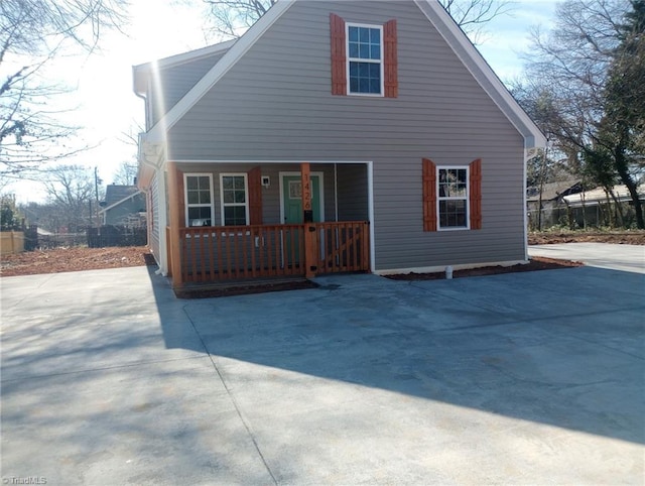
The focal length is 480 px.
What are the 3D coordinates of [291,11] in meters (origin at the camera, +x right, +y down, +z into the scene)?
(-0.59, -4.45, 9.30)

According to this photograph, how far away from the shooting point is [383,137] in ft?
33.3

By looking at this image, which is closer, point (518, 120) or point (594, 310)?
point (594, 310)

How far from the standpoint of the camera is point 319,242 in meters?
11.0

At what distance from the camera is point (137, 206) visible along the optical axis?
42531 millimetres

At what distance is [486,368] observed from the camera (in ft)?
14.5

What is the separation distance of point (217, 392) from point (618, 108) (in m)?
22.9

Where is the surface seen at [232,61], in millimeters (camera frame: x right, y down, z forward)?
(-1677, -3383, 8977)

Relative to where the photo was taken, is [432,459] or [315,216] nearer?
[432,459]

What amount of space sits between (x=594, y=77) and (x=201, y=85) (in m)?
20.8

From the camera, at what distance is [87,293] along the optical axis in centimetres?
916

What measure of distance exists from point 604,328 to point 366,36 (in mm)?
7215

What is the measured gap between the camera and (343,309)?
707 cm

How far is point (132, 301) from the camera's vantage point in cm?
809

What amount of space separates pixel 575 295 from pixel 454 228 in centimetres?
361

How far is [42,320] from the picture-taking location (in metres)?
6.96

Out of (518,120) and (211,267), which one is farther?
(518,120)

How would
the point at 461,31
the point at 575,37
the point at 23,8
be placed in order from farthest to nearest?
the point at 575,37 → the point at 461,31 → the point at 23,8

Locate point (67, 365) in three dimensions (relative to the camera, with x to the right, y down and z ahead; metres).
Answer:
(-2.57, 1.23, 4.86)

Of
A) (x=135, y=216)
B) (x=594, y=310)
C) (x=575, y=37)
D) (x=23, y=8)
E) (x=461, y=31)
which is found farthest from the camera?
(x=135, y=216)

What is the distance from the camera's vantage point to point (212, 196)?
10953 millimetres

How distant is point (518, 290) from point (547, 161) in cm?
2447

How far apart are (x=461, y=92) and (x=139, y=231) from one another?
19.5 meters
